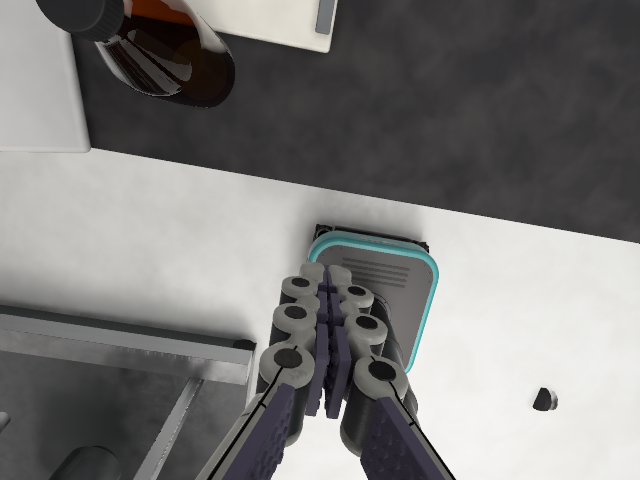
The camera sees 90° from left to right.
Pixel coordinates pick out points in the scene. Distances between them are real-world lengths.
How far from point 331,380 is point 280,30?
0.350 m

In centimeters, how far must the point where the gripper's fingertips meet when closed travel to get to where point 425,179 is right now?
28.3

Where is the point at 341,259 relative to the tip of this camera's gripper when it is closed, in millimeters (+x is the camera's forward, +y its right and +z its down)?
(977, 74, 40)

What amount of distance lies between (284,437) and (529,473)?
7.639 feet

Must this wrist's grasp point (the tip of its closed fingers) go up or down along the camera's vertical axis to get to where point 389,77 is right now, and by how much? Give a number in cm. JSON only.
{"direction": "up", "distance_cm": 20.4}

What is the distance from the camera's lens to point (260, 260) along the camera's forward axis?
1.379 meters

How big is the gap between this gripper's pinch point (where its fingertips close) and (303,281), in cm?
1.9

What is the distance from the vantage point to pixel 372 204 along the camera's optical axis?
130.9cm

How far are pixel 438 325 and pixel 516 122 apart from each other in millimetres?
1262

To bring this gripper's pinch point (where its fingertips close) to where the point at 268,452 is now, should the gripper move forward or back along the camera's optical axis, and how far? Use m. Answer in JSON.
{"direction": "back", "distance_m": 0.081}

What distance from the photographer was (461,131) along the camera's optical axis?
36.6 cm

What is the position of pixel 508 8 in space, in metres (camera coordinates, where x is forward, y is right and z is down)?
(0.332, 0.194, -0.238)

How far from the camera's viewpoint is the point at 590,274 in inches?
54.98

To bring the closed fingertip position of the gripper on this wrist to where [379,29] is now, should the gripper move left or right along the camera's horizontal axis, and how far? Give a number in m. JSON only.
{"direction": "right", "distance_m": 0.061}

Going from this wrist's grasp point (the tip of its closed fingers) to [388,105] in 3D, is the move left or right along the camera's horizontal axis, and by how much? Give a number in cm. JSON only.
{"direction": "right", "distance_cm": 7.5}

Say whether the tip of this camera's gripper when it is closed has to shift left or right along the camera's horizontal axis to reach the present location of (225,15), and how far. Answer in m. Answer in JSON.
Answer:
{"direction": "left", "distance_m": 0.097}

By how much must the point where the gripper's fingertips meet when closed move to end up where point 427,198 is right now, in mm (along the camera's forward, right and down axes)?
(241, 128, -77)

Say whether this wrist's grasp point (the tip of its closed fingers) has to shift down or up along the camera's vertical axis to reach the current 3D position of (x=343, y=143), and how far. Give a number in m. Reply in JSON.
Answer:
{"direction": "up", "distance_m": 0.138}

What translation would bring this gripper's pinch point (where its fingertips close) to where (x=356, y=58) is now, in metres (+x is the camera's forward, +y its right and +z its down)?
(0.198, 0.038, -0.222)

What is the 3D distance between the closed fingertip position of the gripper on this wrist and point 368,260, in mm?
993
